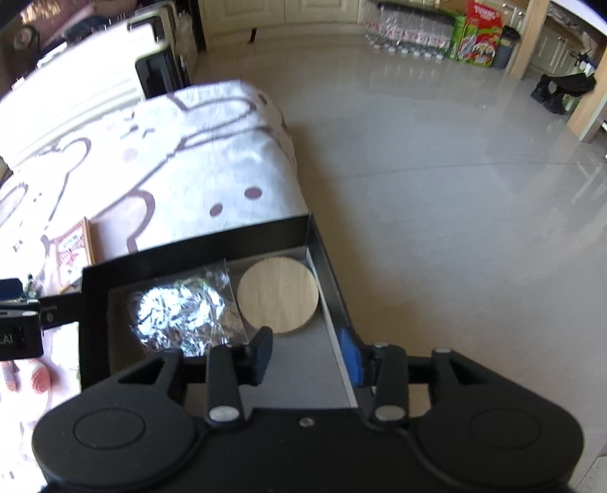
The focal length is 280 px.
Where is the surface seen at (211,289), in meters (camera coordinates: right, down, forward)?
(-0.077, 0.019, 0.214)

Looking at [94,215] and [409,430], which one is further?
[94,215]

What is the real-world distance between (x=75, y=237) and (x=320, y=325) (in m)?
0.293

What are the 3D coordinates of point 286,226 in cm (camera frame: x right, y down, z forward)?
(-1.6, -2.9, 21.5)

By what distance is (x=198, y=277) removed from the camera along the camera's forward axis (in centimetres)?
21.8

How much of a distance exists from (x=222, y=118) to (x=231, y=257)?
0.236 metres

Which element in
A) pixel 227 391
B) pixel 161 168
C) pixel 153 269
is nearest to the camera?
pixel 227 391

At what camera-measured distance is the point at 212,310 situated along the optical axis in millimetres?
208

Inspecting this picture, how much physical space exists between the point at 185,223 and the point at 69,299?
14.0cm

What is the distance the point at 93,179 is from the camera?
0.953 ft

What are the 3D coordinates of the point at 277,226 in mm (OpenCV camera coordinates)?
(-23, -29, 211)

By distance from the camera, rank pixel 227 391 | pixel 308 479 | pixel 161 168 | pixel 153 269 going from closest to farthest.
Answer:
pixel 308 479, pixel 227 391, pixel 153 269, pixel 161 168

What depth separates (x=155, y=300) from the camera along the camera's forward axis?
208 millimetres

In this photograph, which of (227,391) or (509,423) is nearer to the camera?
(509,423)

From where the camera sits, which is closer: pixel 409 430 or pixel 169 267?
pixel 409 430

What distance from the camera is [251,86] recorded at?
39.5 cm

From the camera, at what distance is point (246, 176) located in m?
0.293

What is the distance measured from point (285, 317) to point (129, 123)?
40.6 centimetres

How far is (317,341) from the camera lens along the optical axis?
0.211m

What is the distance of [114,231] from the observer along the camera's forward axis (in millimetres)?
253

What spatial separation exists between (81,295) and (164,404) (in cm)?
17.1

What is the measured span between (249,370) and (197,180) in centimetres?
25.7

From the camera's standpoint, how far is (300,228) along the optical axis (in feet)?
0.721
